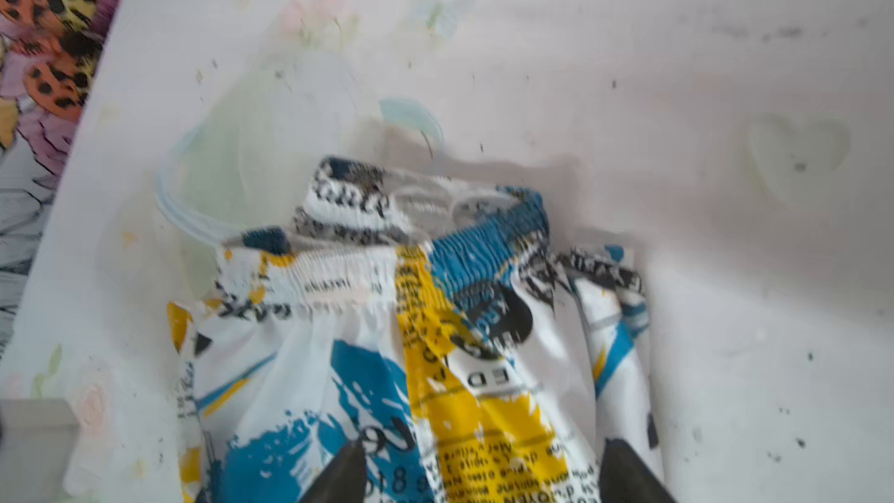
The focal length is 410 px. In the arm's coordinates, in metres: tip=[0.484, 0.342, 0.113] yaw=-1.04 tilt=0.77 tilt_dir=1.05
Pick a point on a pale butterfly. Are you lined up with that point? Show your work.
Pale butterfly: at (435, 14)
Spot straight below the gripper: (549, 409)
Gap right in the image: about -0.075 m
Gap up in the image: about 0.195 m
Image right, in the arm's axes = (cos(yaw), sin(yaw)) = (cos(-1.04), sin(-1.04)) = (0.506, -0.862)
Image up, in the arm's axes = (-sin(yaw), cos(yaw)) = (0.862, 0.506)
Move = gap right * image right + gap up * image up = -0.075 * (0.506, -0.862) + 0.195 * (0.862, 0.506) = (0.130, 0.163) m
Goal = tip + move = (0.484, 0.342) + (0.130, 0.163) = (0.614, 0.505) m
Length of the move = sqrt(0.130^2 + 0.163^2) = 0.208 m
Lined up (within 0.02 m)? 0.208 >= 0.02, so no
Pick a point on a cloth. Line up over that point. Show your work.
Cloth: at (394, 322)
Spot straight below the gripper: (549, 409)
Gap right in the image: about -0.062 m
Gap up in the image: about 0.027 m
Image right, in the arm's axes = (cos(yaw), sin(yaw)) = (cos(-1.04), sin(-1.04)) = (0.506, -0.862)
Image up, in the arm's axes = (-sin(yaw), cos(yaw)) = (0.862, 0.506)
Move = gap right * image right + gap up * image up = -0.062 * (0.506, -0.862) + 0.027 * (0.862, 0.506) = (-0.008, 0.067) m
Goal = tip + move = (0.484, 0.342) + (-0.008, 0.067) = (0.476, 0.409) m
Length of the move = sqrt((-0.008)^2 + 0.067^2) = 0.067 m
Lined up already (within 0.02 m)? 0.067 >= 0.02, so no
